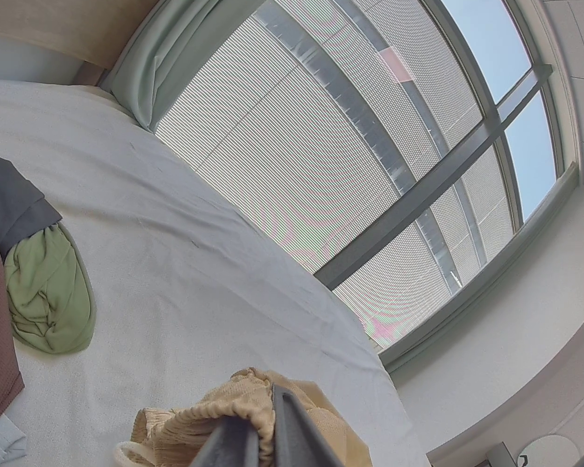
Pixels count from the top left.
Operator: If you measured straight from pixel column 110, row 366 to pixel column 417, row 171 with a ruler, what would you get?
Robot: Close to 1.71 meters.
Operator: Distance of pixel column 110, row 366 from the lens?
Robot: Its depth is about 0.19 meters.
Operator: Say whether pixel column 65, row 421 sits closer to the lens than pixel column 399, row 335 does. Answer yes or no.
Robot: Yes.
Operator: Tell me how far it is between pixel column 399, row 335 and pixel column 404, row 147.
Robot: Around 1.48 meters.
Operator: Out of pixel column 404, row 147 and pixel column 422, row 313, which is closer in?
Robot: Pixel column 404, row 147 is closer.
